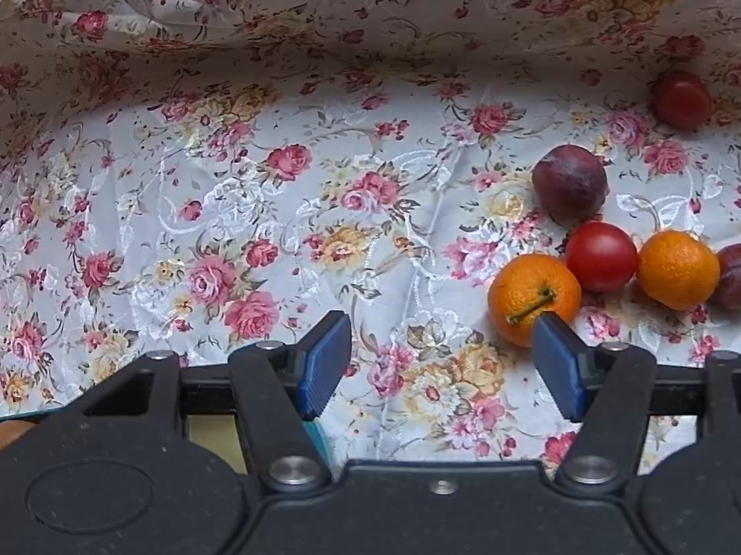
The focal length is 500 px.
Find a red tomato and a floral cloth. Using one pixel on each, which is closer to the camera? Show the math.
Red tomato: at (599, 253), depth ≈ 23.2 cm
Floral cloth: at (247, 46), depth ≈ 30.6 cm
Compare the depths: 23.2 < 30.6
Closer to the camera: red tomato
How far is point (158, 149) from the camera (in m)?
0.282
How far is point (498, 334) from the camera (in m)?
0.241
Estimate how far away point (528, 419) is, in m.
0.223
